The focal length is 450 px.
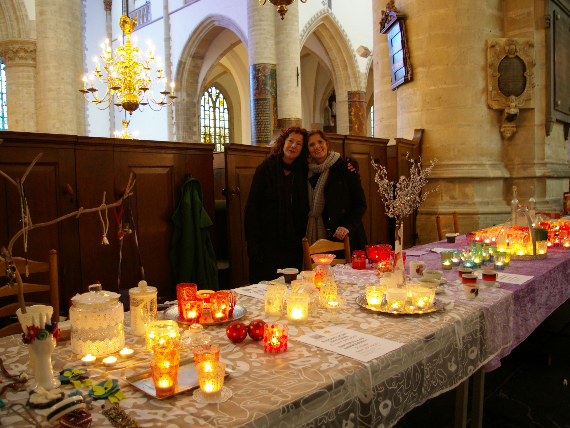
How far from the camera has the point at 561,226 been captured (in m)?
3.15

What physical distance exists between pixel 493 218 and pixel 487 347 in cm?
422

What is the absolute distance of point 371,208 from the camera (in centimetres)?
528

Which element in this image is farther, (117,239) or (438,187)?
(438,187)

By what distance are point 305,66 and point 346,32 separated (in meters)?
4.23

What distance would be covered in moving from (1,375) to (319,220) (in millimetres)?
2250

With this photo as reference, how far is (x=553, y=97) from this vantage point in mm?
5618

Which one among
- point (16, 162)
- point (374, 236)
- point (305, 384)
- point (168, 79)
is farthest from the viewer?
point (168, 79)

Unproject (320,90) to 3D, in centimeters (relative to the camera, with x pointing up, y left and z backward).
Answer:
(515, -148, -1858)

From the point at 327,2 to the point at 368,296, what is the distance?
13838 mm

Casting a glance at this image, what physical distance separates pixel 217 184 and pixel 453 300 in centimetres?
393

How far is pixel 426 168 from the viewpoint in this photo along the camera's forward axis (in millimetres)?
5473

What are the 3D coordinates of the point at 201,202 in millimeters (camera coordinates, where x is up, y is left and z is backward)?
(102, 718, -3836)

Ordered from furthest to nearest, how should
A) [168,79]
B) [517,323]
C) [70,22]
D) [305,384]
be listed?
[168,79] → [70,22] → [517,323] → [305,384]

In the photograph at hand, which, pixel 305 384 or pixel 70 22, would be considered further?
pixel 70 22

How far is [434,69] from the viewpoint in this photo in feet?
17.6

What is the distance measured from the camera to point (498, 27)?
5.55 metres

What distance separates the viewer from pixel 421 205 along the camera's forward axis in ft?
18.6

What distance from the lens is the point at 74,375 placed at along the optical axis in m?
1.11

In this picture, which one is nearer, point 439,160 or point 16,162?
point 16,162

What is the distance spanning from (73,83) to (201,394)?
29.6ft

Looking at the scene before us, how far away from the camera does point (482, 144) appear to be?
5.46 meters

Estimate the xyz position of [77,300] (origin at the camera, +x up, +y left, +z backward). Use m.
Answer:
(-0.25, 0.60, -1.28)
